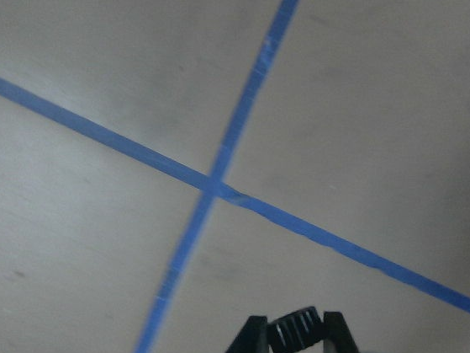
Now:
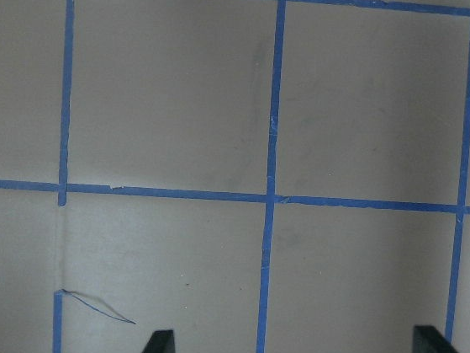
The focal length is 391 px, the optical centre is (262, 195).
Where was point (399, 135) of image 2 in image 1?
out of view
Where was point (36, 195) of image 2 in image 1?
out of view
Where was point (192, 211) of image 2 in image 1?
[156, 191]
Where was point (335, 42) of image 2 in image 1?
out of view
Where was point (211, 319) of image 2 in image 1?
out of view
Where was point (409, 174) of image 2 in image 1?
out of view
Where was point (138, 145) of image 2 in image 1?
[90, 42]
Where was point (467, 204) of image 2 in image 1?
out of view
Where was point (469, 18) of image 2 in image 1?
out of view
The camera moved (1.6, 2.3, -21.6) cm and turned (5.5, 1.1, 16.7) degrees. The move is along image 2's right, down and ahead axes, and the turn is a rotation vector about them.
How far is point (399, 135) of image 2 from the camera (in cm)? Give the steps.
In image 1: out of view, so can't triangulate
Depth by eye ≈ 47.8 cm
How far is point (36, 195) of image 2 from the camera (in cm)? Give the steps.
In image 1: out of view, so can't triangulate
Depth by eye ≈ 46.1 cm
